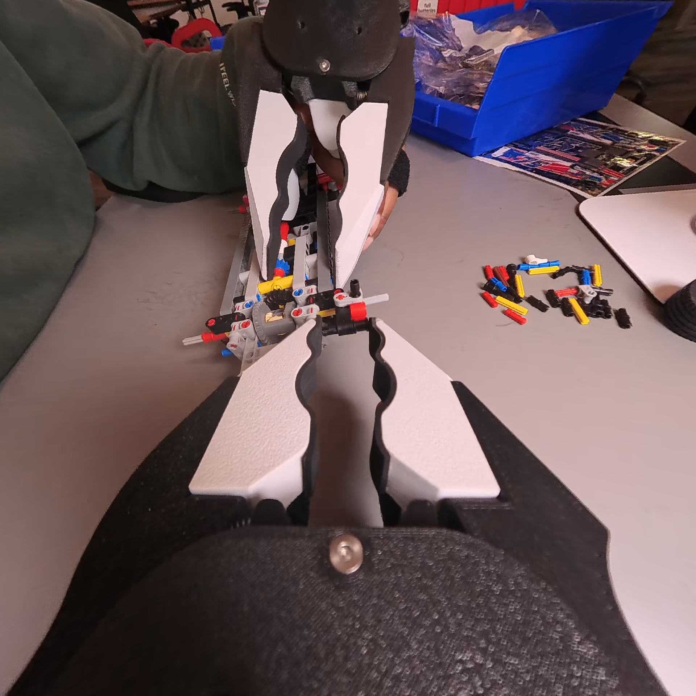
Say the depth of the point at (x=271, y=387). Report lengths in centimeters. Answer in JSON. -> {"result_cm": 9.1}
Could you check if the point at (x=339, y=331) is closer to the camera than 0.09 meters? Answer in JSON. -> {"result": false}
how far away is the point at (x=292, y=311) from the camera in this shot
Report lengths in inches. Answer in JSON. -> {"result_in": 6.5}
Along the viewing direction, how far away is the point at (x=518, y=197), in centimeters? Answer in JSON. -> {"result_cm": 31.3}
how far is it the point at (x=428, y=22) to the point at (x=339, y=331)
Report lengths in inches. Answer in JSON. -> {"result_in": 20.8}
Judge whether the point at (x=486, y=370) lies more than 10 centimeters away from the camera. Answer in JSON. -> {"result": true}
